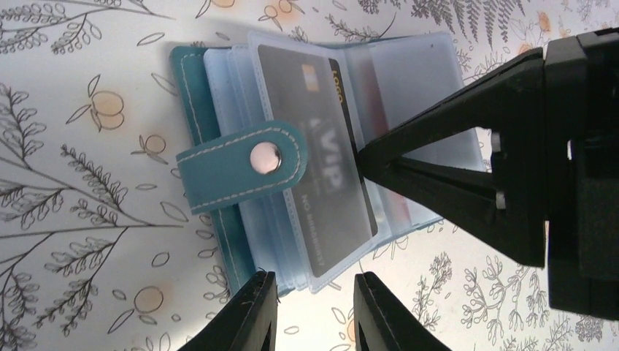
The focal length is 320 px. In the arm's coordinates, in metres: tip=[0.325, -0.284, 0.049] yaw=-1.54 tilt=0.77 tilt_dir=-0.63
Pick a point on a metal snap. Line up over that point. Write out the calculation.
Metal snap: pixel (265, 157)
Spot straight below the gripper: (280, 276)
Error right in the image ≈ -0.015 m
Error up in the image ≈ 0.039 m
Image right, in the arm's axes = (cos(yaw), sin(yaw)) = (cos(-1.54), sin(-1.54)) = (0.031, -1.000)
Image up, in the arm's axes = (-sin(yaw), cos(yaw)) = (1.000, 0.031)
Move = error right × image right + error up × image up = -0.015 × (0.031, -1.000) + 0.039 × (1.000, 0.031) = (0.039, 0.016) m
New position = tip + move = (0.325, -0.284) + (0.039, 0.016) = (0.364, -0.268) m
Length of the move = √(0.039² + 0.016²) = 0.042 m
Lined up before moving (within 0.02 m)? 0.042 ≥ 0.02, so no
